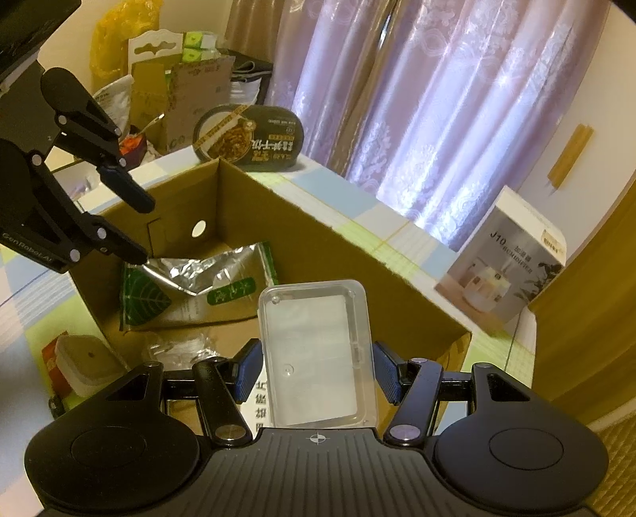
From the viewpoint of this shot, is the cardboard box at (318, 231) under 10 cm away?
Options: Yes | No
No
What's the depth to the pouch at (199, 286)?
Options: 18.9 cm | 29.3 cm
29.3 cm
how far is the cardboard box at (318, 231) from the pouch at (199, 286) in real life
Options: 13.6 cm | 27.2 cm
13.6 cm
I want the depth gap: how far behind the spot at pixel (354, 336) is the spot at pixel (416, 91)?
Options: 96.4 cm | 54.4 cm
96.4 cm
